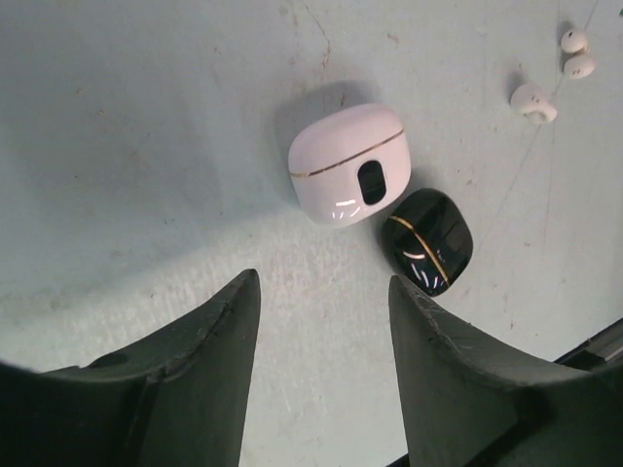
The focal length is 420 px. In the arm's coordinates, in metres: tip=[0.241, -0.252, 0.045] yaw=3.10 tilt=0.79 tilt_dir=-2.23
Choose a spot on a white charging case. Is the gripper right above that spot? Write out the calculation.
White charging case: at (350, 165)
Spot straight below the gripper: (276, 254)
Error right in the image ≈ 0.022 m
Error up in the image ≈ 0.039 m
Image right, in the arm's axes = (cos(yaw), sin(yaw)) = (cos(3.10), sin(3.10)) = (-0.999, 0.042)
Image up, in the arm's axes = (-sin(yaw), cos(yaw)) = (-0.042, -0.999)
Move = error right · image right + error up · image up = 0.022 · (-0.999, 0.042) + 0.039 · (-0.042, -0.999) = (-0.024, -0.038) m
Target = tip + move = (0.241, -0.252) + (-0.024, -0.038) = (0.217, -0.290) m
Distance to move = √((-0.024)² + (-0.038)²) = 0.045 m
Lined up (within 0.02 m)? 0.045 ≥ 0.02, so no
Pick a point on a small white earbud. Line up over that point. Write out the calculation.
Small white earbud: at (531, 104)
Spot straight below the gripper: (276, 254)
Error right in the image ≈ 0.144 m
Error up in the image ≈ 0.064 m
Image right, in the arm's axes = (cos(yaw), sin(yaw)) = (cos(3.10), sin(3.10)) = (-0.999, 0.042)
Image up, in the arm's axes = (-sin(yaw), cos(yaw)) = (-0.042, -0.999)
Move = error right · image right + error up · image up = 0.144 · (-0.999, 0.042) + 0.064 · (-0.042, -0.999) = (-0.147, -0.058) m
Target = tip + move = (0.241, -0.252) + (-0.147, -0.058) = (0.094, -0.310) m
Distance to move = √((-0.147)² + (-0.058)²) = 0.158 m
Lined up before the move (within 0.02 m)? 0.158 ≥ 0.02, so no
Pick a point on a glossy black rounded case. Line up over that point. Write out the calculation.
Glossy black rounded case: at (427, 235)
Spot straight below the gripper: (276, 254)
Error right in the image ≈ 0.067 m
Error up in the image ≈ 0.004 m
Image right, in the arm's axes = (cos(yaw), sin(yaw)) = (cos(3.10), sin(3.10)) = (-0.999, 0.042)
Image up, in the arm's axes = (-sin(yaw), cos(yaw)) = (-0.042, -0.999)
Move = error right · image right + error up · image up = 0.067 · (-0.999, 0.042) + 0.004 · (-0.042, -0.999) = (-0.067, -0.001) m
Target = tip + move = (0.241, -0.252) + (-0.067, -0.001) = (0.174, -0.253) m
Distance to move = √((-0.067)² + (-0.001)²) = 0.067 m
Lined up before the move (within 0.02 m)? 0.067 ≥ 0.02, so no
